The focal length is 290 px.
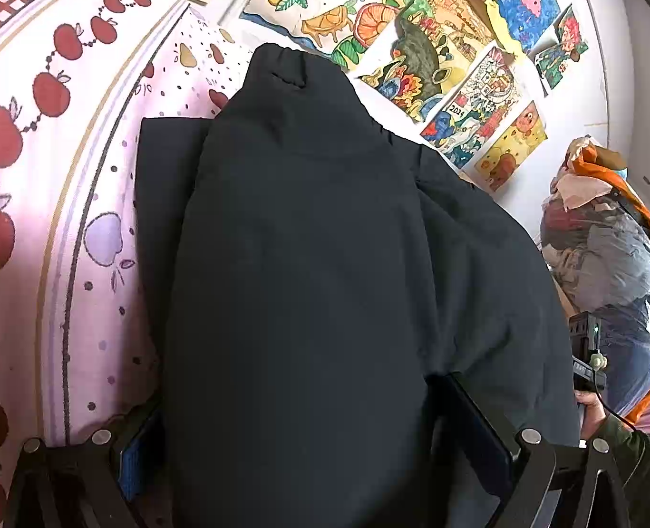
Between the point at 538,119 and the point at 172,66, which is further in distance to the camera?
the point at 538,119

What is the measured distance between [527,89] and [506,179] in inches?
16.49

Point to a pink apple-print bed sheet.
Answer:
(13, 198)

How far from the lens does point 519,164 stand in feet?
3.103

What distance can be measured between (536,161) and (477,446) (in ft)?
4.378

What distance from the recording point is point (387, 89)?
0.569 meters

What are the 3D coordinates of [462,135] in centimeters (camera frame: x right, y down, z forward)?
(40.7, -39.0, 74.6)

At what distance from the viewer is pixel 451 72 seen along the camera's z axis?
561 mm

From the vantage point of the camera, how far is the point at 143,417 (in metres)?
0.067

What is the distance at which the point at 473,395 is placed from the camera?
8.2 centimetres

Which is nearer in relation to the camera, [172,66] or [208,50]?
[172,66]

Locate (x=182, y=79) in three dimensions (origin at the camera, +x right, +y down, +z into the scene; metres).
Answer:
(-0.078, -0.107, 0.127)

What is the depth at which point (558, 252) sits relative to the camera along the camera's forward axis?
0.579 metres

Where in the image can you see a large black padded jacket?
(303, 264)

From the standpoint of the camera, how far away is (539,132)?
0.831 metres

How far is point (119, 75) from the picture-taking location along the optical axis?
0.074m

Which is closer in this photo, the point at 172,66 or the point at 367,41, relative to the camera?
the point at 172,66

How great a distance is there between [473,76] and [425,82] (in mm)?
164
